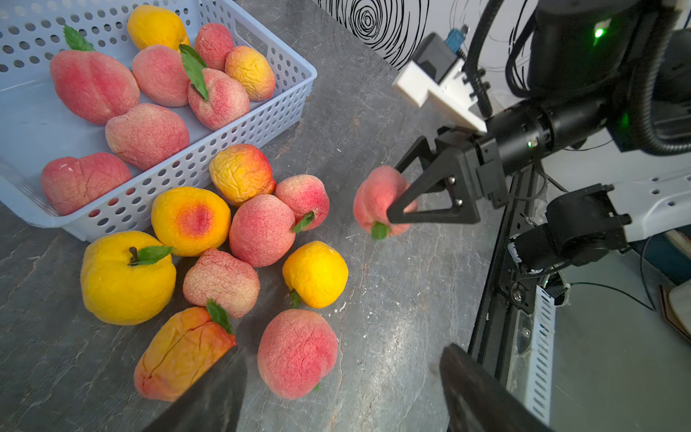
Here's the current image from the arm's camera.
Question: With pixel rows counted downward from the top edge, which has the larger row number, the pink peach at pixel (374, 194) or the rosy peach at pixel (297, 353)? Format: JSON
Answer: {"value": "the rosy peach"}

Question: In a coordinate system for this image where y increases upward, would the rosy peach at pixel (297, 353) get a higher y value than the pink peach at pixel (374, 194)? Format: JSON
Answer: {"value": "no"}

